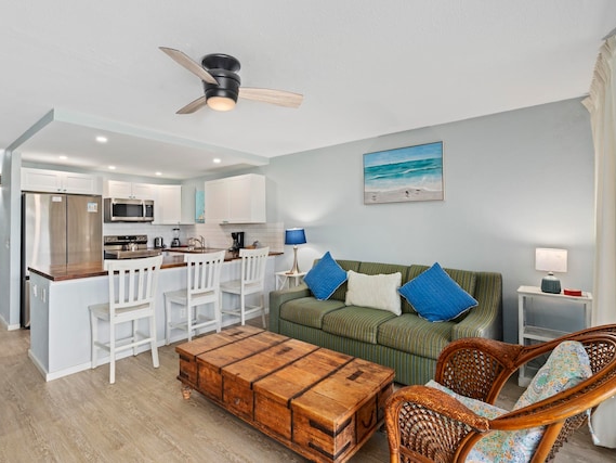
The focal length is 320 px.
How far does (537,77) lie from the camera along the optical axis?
2485 mm

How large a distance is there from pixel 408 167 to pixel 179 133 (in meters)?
2.68

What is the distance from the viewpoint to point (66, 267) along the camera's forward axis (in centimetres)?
319

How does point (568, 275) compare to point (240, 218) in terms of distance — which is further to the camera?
point (240, 218)

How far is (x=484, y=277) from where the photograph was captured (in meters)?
3.08

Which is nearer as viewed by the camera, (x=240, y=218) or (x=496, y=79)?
(x=496, y=79)

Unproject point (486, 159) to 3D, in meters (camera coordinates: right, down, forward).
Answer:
(1.77, -0.71, 3.28)

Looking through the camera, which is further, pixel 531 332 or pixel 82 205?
pixel 82 205

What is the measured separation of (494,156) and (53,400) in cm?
438

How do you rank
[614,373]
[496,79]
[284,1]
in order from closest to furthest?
[614,373], [284,1], [496,79]

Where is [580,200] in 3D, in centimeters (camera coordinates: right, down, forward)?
(232, -27, 286)

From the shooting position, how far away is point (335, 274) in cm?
372

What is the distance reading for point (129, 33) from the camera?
173 centimetres

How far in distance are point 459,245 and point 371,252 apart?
1.00 meters

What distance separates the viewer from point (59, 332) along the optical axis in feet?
9.10

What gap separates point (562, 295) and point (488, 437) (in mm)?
1736

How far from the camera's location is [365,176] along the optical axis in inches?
159

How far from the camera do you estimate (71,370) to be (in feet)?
9.27

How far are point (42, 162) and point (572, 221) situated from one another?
21.9 ft

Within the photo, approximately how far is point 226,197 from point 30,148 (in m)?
2.60

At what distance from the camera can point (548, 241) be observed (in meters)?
2.99

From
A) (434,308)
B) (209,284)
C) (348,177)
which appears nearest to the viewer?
(434,308)

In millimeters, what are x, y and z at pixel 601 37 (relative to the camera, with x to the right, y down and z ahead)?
(1718, -1140, 1969)
